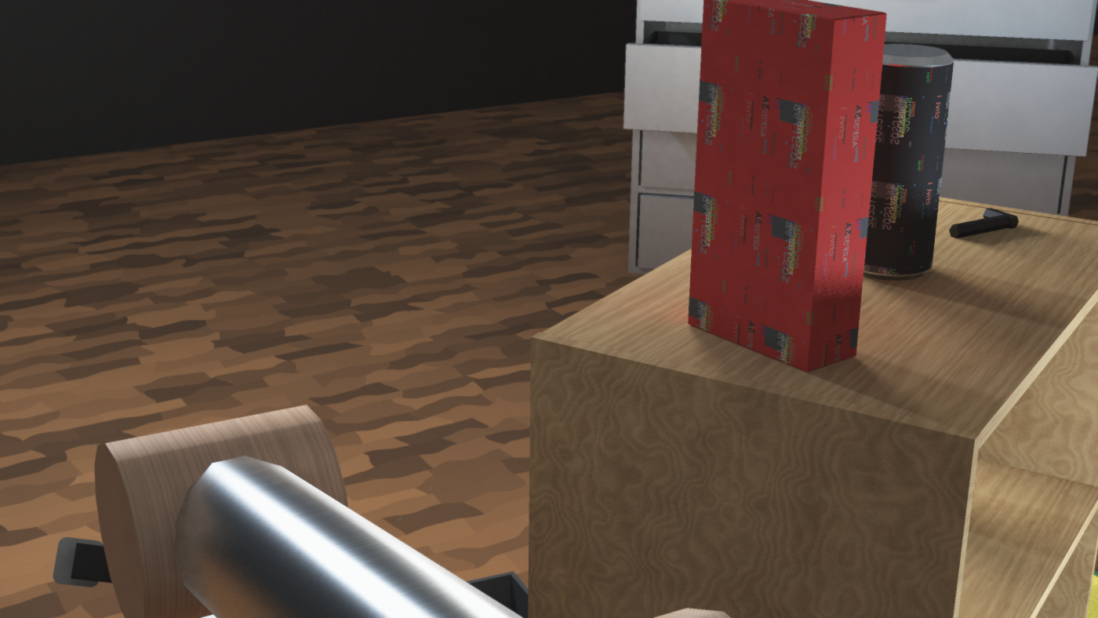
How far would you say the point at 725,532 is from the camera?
0.758 meters

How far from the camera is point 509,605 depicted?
157.4 cm

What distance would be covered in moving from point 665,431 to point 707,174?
0.136m

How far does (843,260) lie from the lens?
74.0cm

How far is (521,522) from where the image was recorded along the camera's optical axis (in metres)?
1.815

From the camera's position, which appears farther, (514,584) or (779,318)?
(514,584)

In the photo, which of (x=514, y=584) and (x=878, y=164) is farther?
(x=514, y=584)

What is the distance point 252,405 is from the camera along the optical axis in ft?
7.018

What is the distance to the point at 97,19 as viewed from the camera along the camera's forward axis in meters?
3.444

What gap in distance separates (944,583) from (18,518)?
139.1 centimetres

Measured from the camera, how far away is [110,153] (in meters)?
3.545

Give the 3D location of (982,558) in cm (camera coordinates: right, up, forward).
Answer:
(28.0, -16.1, 95.7)

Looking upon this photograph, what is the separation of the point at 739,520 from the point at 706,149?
0.630 ft

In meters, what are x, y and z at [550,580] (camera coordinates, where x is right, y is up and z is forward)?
(0.001, -0.152, 0.829)

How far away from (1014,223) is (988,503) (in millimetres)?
196

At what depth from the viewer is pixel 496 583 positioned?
155.7cm

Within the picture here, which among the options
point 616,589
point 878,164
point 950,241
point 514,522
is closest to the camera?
point 616,589
